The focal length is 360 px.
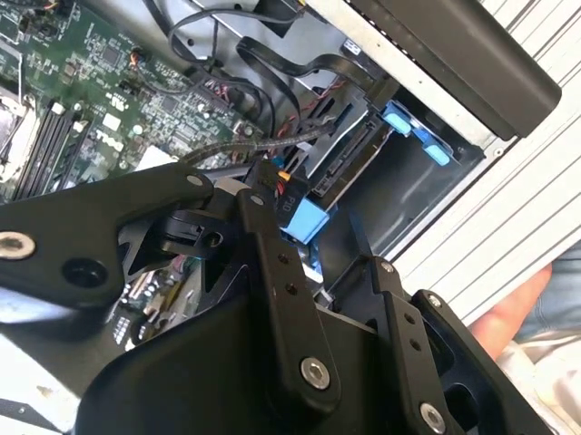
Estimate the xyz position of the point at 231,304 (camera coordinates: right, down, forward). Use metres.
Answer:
(-0.013, 0.020, 0.081)

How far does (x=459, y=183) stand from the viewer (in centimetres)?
20.5

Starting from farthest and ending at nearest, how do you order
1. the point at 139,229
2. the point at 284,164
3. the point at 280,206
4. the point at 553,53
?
1. the point at 553,53
2. the point at 284,164
3. the point at 280,206
4. the point at 139,229

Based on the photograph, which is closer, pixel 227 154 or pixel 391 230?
pixel 391 230

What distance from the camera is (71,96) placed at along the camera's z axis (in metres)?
0.314

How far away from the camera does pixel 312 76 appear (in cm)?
23.7

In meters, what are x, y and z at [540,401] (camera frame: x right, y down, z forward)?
(0.437, 0.322, 0.619)

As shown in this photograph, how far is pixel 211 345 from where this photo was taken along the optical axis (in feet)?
0.227

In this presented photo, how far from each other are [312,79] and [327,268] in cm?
14.8

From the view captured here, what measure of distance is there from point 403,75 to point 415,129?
0.054m

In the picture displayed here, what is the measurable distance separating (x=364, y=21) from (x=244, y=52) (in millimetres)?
75

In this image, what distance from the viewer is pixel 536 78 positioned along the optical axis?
0.180m

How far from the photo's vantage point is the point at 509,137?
0.189 meters

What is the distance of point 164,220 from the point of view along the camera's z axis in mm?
102

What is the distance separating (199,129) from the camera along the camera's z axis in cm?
33.1

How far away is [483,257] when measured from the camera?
0.441 metres

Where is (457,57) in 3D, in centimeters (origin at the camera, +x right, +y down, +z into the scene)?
(8.0, -7.7, 17.0)

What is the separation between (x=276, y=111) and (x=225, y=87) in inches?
1.98

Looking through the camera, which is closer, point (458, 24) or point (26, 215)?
point (26, 215)

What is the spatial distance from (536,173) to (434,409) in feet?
1.332

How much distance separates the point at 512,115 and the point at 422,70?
5.5 centimetres

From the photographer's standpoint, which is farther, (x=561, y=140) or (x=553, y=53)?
(x=561, y=140)

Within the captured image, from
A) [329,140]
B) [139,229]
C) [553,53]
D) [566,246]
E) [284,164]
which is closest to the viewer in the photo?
[139,229]
